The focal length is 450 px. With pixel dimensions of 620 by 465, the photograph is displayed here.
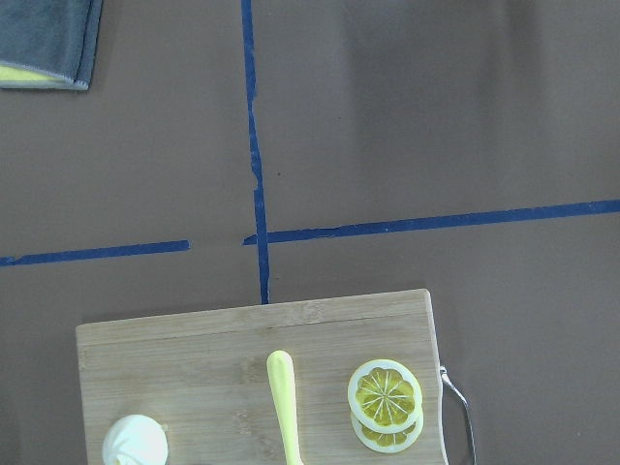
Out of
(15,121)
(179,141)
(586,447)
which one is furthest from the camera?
(15,121)

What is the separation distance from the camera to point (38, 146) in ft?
1.515

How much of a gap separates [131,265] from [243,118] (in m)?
0.180

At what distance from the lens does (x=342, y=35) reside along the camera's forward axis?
0.404 metres

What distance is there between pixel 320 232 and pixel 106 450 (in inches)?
10.40

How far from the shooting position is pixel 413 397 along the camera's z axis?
35.9cm

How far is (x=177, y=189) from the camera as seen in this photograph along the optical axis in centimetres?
43.0

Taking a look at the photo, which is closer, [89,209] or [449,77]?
[449,77]

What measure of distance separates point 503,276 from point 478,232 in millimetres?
41

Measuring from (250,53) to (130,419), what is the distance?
0.350 metres

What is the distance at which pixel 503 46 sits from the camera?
1.240ft

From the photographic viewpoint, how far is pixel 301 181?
1.336ft

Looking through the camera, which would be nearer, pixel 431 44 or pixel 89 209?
pixel 431 44

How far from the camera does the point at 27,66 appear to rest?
447 millimetres

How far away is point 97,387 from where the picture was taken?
421mm

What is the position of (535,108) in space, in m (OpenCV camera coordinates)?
(0.186, -0.101, 0.372)

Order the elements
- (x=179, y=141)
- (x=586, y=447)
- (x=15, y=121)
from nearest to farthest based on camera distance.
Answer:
1. (x=586, y=447)
2. (x=179, y=141)
3. (x=15, y=121)

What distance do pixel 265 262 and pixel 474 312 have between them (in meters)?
0.186

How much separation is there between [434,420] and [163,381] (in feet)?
0.786

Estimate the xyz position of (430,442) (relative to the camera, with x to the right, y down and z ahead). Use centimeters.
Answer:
(9.7, 17.1, 36.2)

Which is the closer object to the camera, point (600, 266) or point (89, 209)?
point (600, 266)

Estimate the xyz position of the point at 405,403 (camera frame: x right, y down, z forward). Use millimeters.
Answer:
(76, 139, 360)

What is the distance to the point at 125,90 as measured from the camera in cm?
44.4
